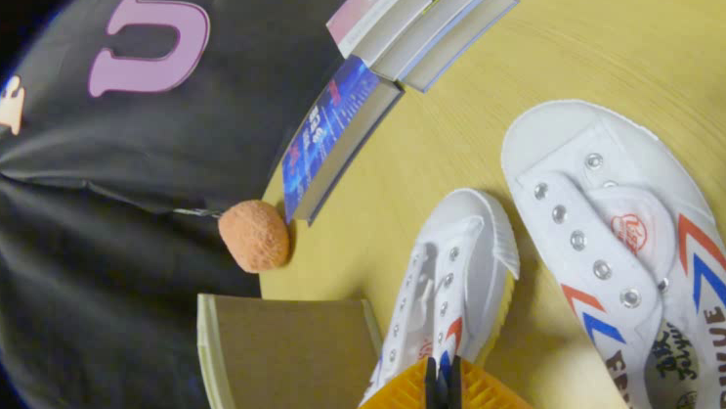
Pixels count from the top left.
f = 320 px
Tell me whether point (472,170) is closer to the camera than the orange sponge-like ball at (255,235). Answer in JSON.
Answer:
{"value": true}
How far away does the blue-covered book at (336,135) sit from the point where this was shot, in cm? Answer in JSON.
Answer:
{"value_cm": 41.3}
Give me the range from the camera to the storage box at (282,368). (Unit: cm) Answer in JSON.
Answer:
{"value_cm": 22.4}
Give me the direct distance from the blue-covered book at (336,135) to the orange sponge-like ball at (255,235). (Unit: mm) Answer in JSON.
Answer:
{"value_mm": 249}
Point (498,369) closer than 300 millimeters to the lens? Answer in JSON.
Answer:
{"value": true}
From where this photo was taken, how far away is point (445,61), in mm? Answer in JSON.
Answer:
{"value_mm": 309}
